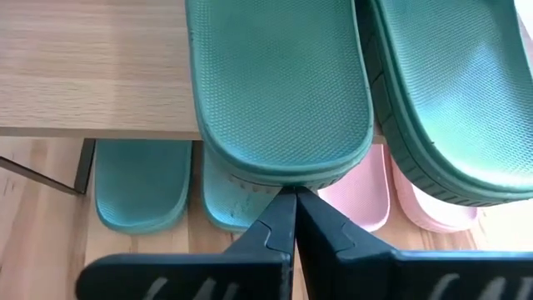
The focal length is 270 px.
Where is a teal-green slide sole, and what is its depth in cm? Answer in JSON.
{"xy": [141, 166], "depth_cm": 24.3}
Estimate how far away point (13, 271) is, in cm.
22.2
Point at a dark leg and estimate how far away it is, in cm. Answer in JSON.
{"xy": [8, 163], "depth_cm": 18.4}
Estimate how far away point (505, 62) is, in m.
0.13
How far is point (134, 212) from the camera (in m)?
0.23
